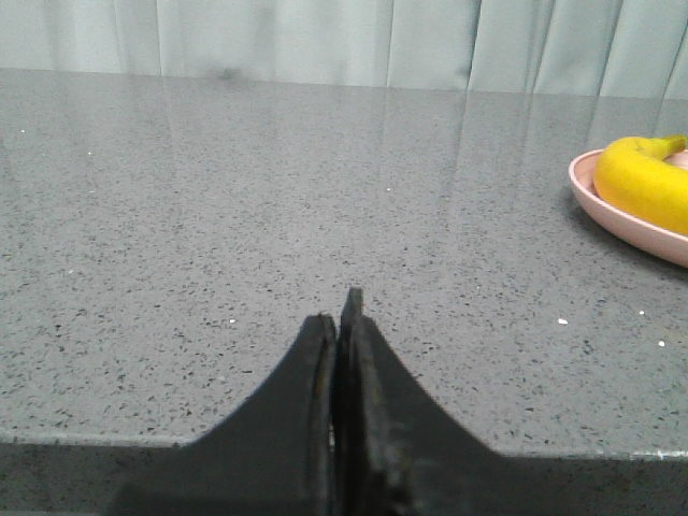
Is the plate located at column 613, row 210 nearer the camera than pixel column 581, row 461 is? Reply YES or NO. NO
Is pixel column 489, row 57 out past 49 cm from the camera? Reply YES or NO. YES
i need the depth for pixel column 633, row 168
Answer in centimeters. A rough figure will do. 35 cm
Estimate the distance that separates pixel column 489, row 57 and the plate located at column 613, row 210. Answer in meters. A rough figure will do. 0.48 m
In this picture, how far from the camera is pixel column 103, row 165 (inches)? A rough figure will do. 17 in
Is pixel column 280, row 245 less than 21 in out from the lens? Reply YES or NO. YES
